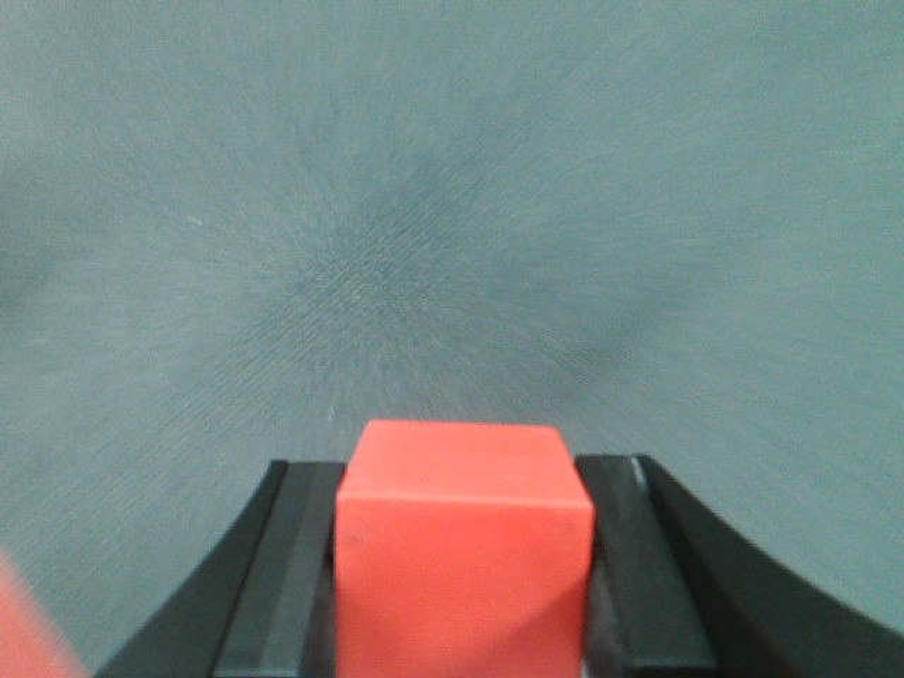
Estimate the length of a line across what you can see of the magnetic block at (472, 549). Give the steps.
Physical size ≈ 3.4 cm
Edge pixels: (335, 549), (591, 549)
Size in pixels = 591 - 335 = 256 px
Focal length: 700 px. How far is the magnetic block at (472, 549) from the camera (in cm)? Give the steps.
Distance from the camera = focal length × physical size / size in pixels = 700 × 3.4 / 256 = 9.3 cm
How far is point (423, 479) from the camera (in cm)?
9.7
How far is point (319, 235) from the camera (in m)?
0.25
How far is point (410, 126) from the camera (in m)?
0.26
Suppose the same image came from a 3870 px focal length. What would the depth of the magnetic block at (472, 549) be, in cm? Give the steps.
Distance from the camera = focal length × physical size / size in pixels = 3870 × 3.4 / 256 = 51.4 cm
